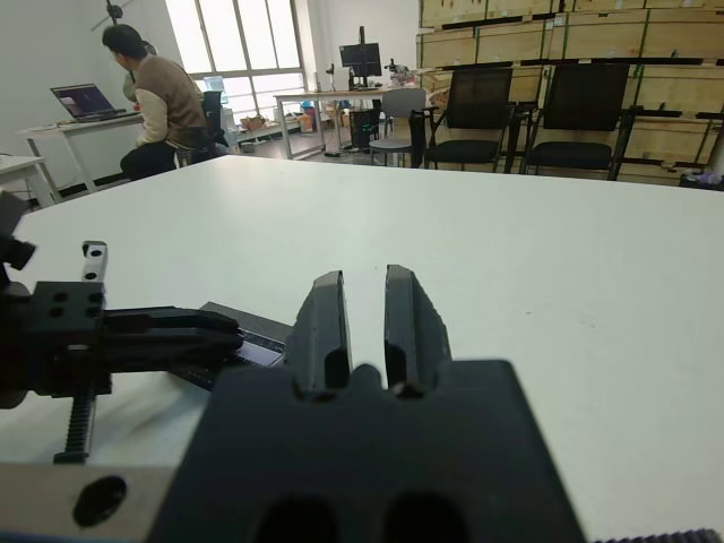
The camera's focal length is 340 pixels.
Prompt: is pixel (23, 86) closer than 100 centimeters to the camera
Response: No.

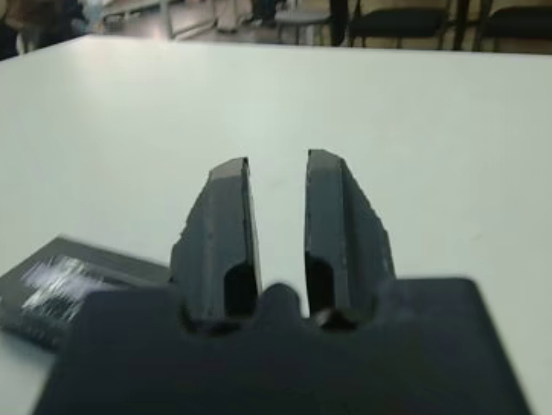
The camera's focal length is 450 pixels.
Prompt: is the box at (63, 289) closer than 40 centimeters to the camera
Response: Yes.

